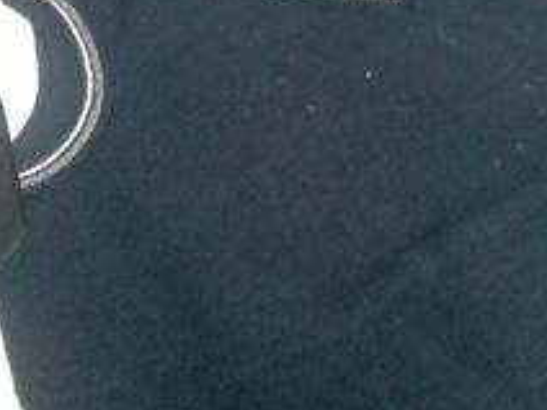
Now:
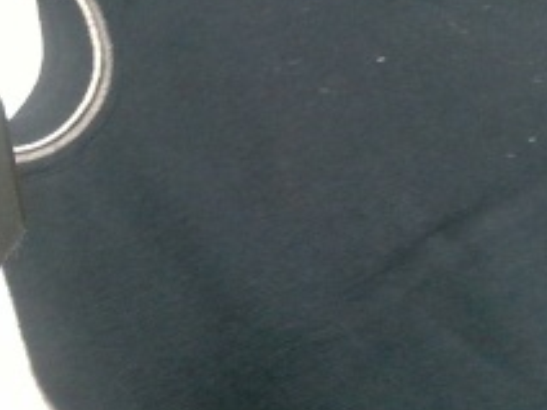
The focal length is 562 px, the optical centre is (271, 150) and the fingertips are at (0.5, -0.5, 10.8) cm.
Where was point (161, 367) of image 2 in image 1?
[140, 384]
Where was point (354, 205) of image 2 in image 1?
[338, 218]
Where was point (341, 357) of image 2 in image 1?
[318, 370]
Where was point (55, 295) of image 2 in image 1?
[40, 317]
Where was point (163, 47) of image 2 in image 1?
[154, 74]
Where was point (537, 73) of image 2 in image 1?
[527, 79]
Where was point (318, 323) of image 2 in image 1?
[296, 337]
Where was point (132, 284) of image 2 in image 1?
[115, 305]
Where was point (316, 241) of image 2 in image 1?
[298, 255]
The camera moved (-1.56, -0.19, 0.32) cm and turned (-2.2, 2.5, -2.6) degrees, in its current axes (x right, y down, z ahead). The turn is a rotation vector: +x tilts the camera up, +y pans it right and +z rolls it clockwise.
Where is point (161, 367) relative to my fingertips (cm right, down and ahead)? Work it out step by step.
In image 1: (140, 384)
Lens distortion: small
Corrected for the turn = (140, 384) rotated by (2.2, -2.5, 2.6) degrees = (106, 355)
Parallax in x = 106 - 161 = -55 px
Pixels from centre = 106 - 271 = -165 px
Depth = (focal length × move right - pixels from centre × move ahead) / parallax = (562 × (-1.56) - (-165) × 0.32) / (-55) = (-876.72 - (-52.8)) / (-55) = -823.92 / (-55) = 15.0 cm
Right of the camera = (x - centre x) × depth / focal length = (161 - 271) × 15.0 / 562 = -2.9 cm
Down from the camera = (y - centre y) × depth / focal length = (367 - 150) × 15.0 / 562 = 5.8 cm
Offset = (right, down, depth) - fingertips = (-2.9, 5.8, 15.0) - (0.5, -0.5, 10.8) = (-3.4, 6.3, 4.2) cm
Between the fingers? no
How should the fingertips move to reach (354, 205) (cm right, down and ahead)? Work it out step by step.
In image 1: (338, 218)
Lens distortion: small
Corrected for the turn = (338, 218) rotated by (2.2, -2.5, 2.6) degrees = (310, 198)
Parallax in x = 310 - 354 = -44 px
Pixels from centre = 310 - 271 = 39 px
Depth = (focal length × move right - pixels from centre × move ahead) / parallax = (562 × (-1.56) - 39 × 0.32) / (-44) = (-876.72 - 12.48) / (-44) = -889.2 / (-44) = 20.2 cm
Right of the camera = (x - centre x) × depth / focal length = (354 - 271) × 20.2 / 562 = 3.0 cm
Down from the camera = (y - centre y) × depth / focal length = (205 - 150) × 20.2 / 562 = 2.0 cm
Offset = (right, down, depth) - fingertips = (3.0, 2.0, 20.2) - (0.5, -0.5, 10.8) = (2.5, 2.5, 9.4) cm
Between the fingers? no
